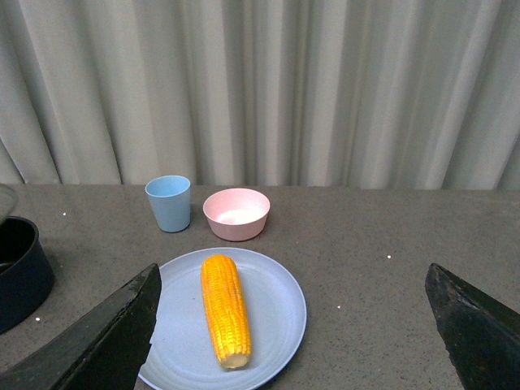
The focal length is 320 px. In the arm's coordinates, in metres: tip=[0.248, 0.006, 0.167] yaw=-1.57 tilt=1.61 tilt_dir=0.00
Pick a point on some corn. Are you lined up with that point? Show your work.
Corn: at (224, 305)
Spot straight below the gripper: below the image
Error right in the image ≈ -0.054 m
Error up in the image ≈ 0.201 m
Image right, in the arm's axes = (cos(yaw), sin(yaw)) = (cos(-1.57), sin(-1.57)) = (0.001, -1.000)
Image up, in the arm's axes = (-sin(yaw), cos(yaw)) = (1.000, 0.001)
Move = error right × image right + error up × image up = -0.054 × (0.001, -1.000) + 0.201 × (1.000, 0.001) = (0.201, 0.054) m
New position = tip + move = (0.248, 0.006) + (0.201, 0.054) = (0.449, 0.060) m
Distance to move = √(0.201² + 0.054²) = 0.208 m
Lined up (within 0.02 m)? 0.208 ≥ 0.02, so no
